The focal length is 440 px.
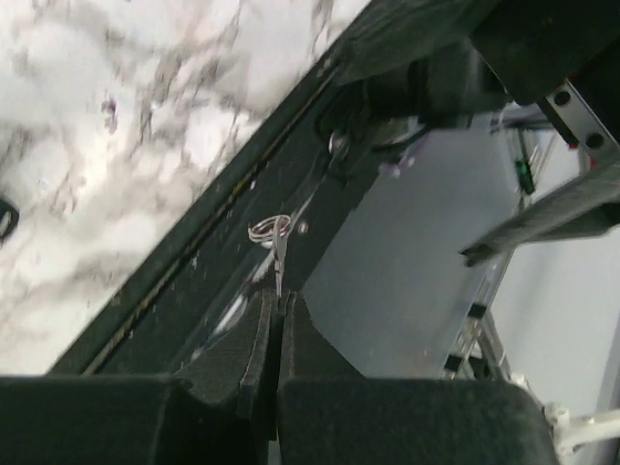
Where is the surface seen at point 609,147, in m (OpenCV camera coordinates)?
(0.110, -0.031, 0.161)

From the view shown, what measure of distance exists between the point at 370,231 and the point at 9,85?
0.383 metres

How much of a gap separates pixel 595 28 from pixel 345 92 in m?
0.328

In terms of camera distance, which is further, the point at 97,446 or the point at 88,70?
the point at 88,70

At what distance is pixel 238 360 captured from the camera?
86 mm

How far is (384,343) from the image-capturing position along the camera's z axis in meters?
0.582

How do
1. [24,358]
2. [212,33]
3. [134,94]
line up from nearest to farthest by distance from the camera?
[24,358]
[134,94]
[212,33]

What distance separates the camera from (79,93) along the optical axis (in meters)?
0.278

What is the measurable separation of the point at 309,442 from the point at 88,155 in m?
0.302

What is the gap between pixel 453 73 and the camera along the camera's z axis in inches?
15.43

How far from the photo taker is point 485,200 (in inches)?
30.59

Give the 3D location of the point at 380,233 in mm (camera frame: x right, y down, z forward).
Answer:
(87, 1, 543)

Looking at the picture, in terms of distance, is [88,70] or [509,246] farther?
[88,70]

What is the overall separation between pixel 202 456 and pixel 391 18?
114mm

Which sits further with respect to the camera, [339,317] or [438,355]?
[438,355]

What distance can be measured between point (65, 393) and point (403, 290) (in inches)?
23.25

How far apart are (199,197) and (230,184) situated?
33mm

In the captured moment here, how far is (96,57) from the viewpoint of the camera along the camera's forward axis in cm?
28.4

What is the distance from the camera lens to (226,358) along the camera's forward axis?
8.7 cm

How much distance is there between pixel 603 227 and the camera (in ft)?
0.499

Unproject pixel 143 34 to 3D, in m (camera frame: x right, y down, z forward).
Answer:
(-0.117, -0.139, 0.305)

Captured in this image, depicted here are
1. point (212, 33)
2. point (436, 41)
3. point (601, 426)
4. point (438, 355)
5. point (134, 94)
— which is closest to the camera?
point (436, 41)

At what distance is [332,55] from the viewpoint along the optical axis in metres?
0.452
